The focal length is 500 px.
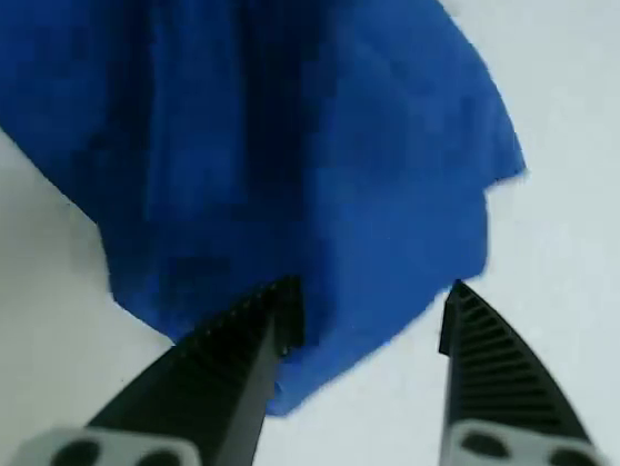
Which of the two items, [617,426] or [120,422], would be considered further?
[617,426]

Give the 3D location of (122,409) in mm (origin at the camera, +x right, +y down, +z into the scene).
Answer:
(-32, 30, 88)

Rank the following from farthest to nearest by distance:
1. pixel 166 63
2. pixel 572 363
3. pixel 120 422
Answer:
1. pixel 572 363
2. pixel 166 63
3. pixel 120 422

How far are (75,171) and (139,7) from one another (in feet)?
0.205

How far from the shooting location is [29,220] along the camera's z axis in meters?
0.187

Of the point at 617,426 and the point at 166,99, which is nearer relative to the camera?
the point at 166,99

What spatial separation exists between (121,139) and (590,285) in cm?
20.0

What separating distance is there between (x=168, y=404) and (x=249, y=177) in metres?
0.108

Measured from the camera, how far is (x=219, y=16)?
0.585 feet

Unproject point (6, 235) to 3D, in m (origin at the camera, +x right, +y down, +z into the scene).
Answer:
(-0.110, 0.001, 0.186)

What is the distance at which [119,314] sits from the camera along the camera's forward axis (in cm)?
19.4

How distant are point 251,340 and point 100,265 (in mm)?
106

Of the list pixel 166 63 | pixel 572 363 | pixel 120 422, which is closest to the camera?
pixel 120 422

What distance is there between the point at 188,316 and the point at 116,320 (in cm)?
2.9

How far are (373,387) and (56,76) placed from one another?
0.169 metres

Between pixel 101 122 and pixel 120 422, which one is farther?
pixel 101 122

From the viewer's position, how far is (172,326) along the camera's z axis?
7.40 inches

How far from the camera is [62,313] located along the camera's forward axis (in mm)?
192

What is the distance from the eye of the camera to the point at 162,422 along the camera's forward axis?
85 mm

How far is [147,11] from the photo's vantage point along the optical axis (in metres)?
0.174

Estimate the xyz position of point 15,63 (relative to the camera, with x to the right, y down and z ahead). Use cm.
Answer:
(-10.3, -5.9, 17.9)

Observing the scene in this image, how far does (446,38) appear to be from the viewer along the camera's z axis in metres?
0.192

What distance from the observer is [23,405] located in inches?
7.61
